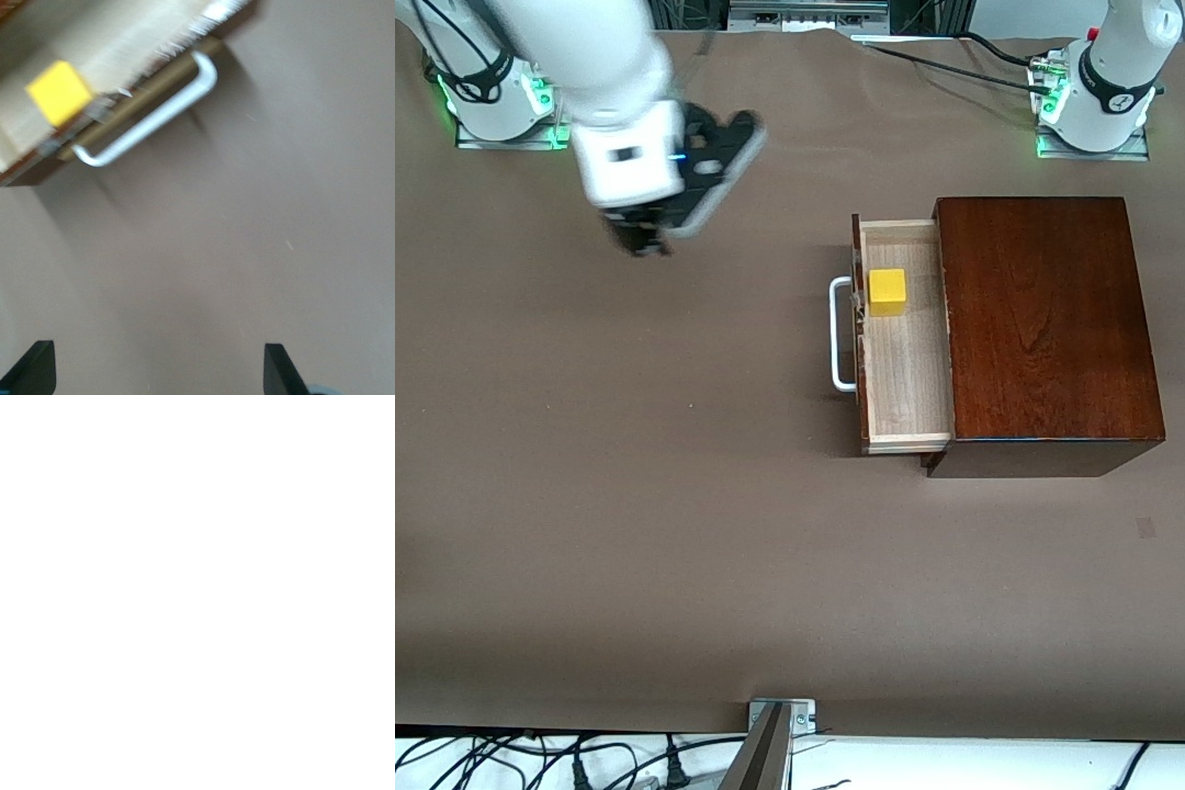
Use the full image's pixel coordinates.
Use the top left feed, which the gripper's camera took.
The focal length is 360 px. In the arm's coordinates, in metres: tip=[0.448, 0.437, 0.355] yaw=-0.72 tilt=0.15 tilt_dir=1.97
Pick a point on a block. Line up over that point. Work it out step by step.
Block: at (58, 90)
Spot straight below the gripper: (209, 249)
Error right in the picture ~ -0.142 m
Error up in the picture ~ 0.184 m
Picture right, in the arm's axes = (cos(yaw), sin(yaw)) = (cos(-0.72), sin(-0.72)) = (0.752, -0.659)
Picture up, in the arm's axes = (-sin(yaw), cos(yaw)) = (0.659, 0.752)
Move = error right * picture right + error up * picture up = -0.142 * (0.752, -0.659) + 0.184 * (0.659, 0.752) = (0.014, 0.232) m
Target = tip + move = (0.448, 0.437) + (0.014, 0.232) = (0.462, 0.669) m
Length of the move = sqrt(0.014**2 + 0.232**2) = 0.232 m
Lined up before the move (within 0.02 m)? 0.232 >= 0.02, so no
